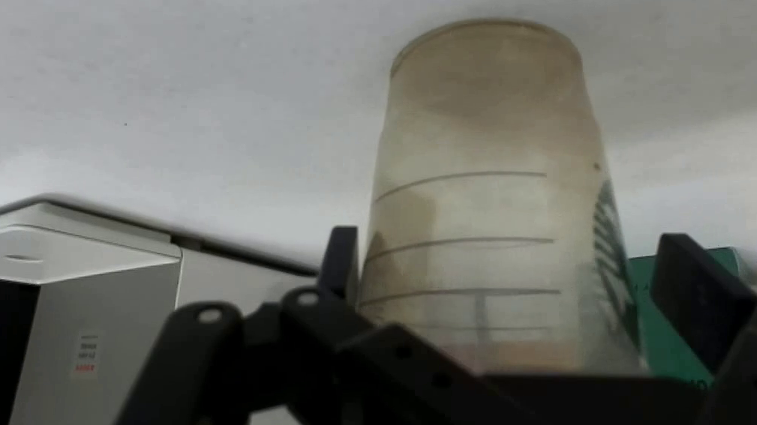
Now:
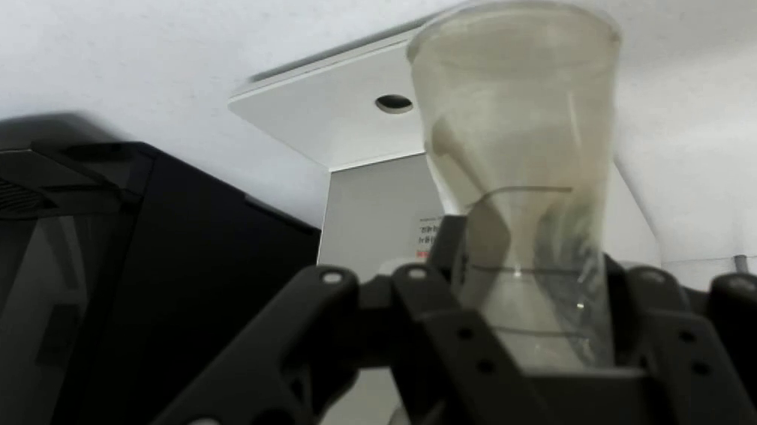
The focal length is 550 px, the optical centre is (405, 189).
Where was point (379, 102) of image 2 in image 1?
[9, 258]
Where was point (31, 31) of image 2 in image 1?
out of view
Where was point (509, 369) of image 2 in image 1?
on the gripper
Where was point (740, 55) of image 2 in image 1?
[269, 214]
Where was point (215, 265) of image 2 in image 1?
out of view
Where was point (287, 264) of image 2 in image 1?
hidden
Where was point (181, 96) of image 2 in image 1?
out of view
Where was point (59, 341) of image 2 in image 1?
out of view
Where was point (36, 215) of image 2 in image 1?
out of view
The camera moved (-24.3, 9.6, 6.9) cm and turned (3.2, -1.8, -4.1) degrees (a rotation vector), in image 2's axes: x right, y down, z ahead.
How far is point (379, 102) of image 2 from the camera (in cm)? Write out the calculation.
Match in image 1: (9, 258)
Lens distortion: small
Without the rotation = (9, 258) rotated by (-3.2, 1.8, 4.1) degrees = (27, 260)
Shift in x = 27 - 379 = -352 px
Pixels from centre = 27 - 405 = -378 px
Depth = (focal length * move right - pixels from centre * move ahead) / shift = (550 * (-24.3) - (-378) * 6.9) / (-352) = (-13365 - (-2608.2)) / (-352) = -10756.8 / (-352) = 30.6 cm
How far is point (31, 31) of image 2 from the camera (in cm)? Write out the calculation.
Match in image 1: out of view, so can't triangulate
Depth: about 30.9 cm
